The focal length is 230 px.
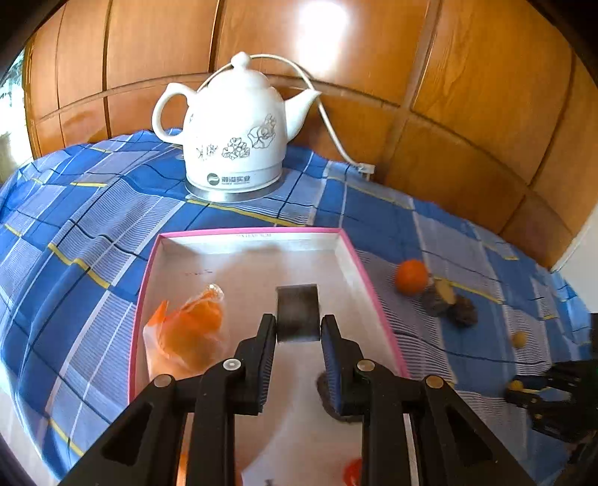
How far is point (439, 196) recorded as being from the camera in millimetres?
419

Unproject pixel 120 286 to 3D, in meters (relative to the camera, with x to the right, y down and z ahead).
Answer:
(-0.174, 0.025, 0.176)

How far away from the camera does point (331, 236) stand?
23.3 cm

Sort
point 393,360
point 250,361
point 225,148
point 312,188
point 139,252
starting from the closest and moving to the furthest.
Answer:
point 250,361 → point 393,360 → point 139,252 → point 225,148 → point 312,188

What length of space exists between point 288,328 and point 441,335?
19.3 centimetres

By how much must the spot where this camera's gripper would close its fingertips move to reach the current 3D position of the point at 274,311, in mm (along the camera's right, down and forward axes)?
(-19, 8, 59)

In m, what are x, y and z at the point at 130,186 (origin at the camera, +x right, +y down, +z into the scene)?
(-0.251, -0.112, 0.267)

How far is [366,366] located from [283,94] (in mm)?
446

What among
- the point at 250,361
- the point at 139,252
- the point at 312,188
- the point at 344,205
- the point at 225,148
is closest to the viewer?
the point at 250,361

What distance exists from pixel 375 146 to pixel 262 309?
1.237ft

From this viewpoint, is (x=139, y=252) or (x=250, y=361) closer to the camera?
(x=250, y=361)

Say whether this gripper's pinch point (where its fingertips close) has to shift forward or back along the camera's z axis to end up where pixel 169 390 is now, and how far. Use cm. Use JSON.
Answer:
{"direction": "back", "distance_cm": 7.2}

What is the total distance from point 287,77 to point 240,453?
1.681 feet

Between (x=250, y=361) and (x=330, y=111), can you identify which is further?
(x=330, y=111)

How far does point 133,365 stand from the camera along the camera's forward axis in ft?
0.364

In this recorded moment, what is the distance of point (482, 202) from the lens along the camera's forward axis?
1.290 feet

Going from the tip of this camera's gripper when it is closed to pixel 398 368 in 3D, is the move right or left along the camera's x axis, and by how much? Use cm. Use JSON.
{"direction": "right", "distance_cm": 7.5}

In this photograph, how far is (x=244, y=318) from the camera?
181 millimetres

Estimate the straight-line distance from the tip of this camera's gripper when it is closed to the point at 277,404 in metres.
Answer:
0.068

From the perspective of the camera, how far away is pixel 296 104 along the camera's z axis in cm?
25.3

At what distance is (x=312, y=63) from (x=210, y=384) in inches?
17.97

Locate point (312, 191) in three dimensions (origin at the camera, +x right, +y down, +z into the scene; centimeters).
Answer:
(2.3, -10.5, 33.5)

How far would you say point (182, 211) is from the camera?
0.262 metres

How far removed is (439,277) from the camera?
26.8cm

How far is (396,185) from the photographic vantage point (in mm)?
434

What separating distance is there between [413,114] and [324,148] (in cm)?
19.4

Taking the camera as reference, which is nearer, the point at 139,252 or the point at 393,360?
the point at 393,360
